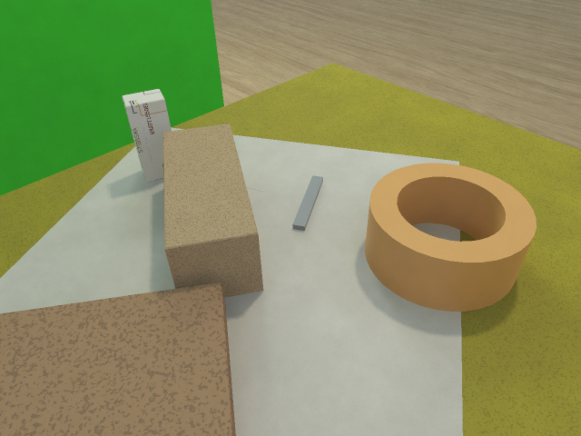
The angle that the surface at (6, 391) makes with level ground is 0 deg.
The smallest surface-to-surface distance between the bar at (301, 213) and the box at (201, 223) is 3.6 cm.
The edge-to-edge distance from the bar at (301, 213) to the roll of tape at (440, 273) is 5.2 cm.
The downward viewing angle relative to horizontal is 39 deg.
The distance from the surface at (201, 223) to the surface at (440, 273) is 16.2 cm.
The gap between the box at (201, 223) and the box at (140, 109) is 1.4 cm.
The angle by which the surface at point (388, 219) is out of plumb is 90 deg.
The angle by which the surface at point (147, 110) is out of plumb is 0 deg.
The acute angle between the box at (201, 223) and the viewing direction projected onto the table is 11 deg.
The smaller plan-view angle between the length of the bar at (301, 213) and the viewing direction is 16 deg.
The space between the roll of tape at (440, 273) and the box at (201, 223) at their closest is 8.4 cm.
